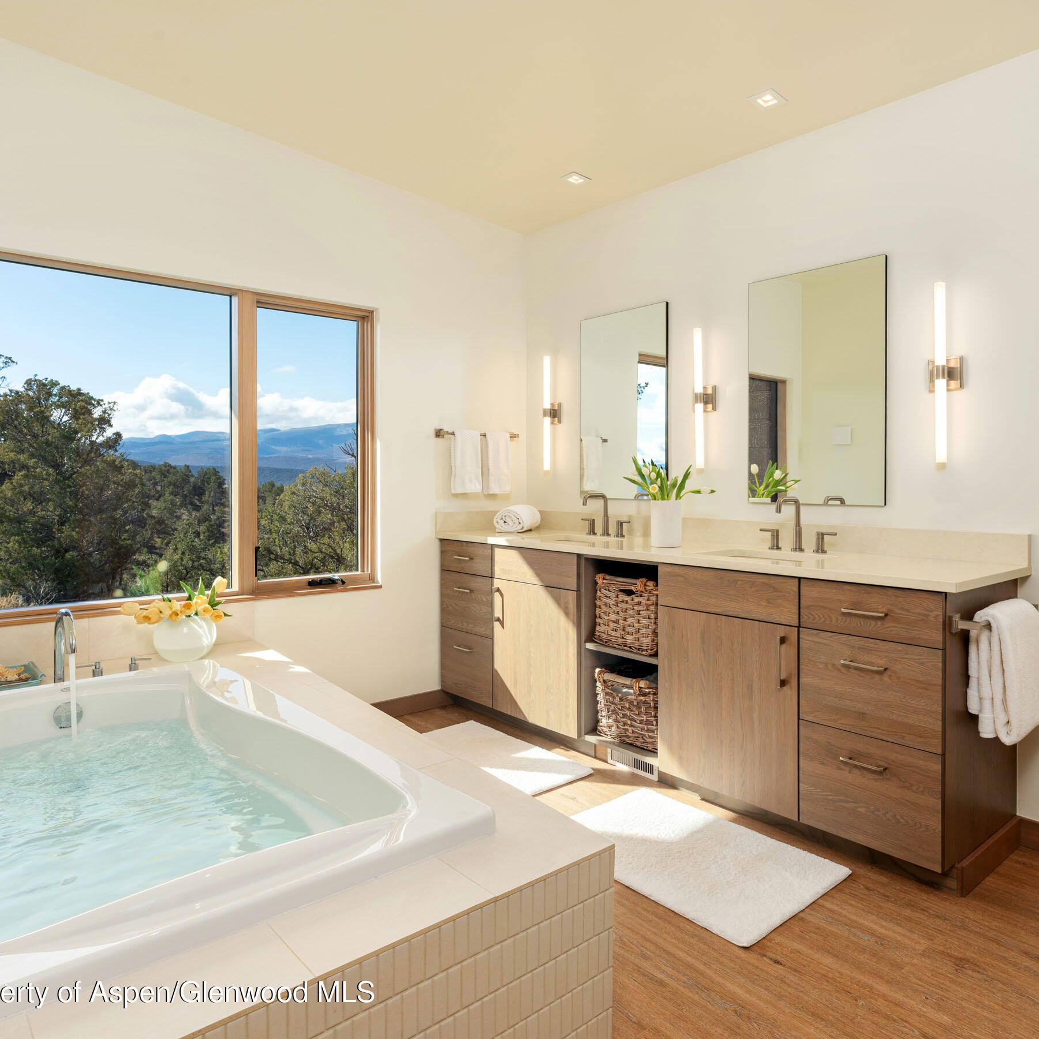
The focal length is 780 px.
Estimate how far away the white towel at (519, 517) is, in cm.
411.7
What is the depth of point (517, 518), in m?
4.051
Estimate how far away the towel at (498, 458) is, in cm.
414.6
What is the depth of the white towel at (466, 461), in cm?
405.9
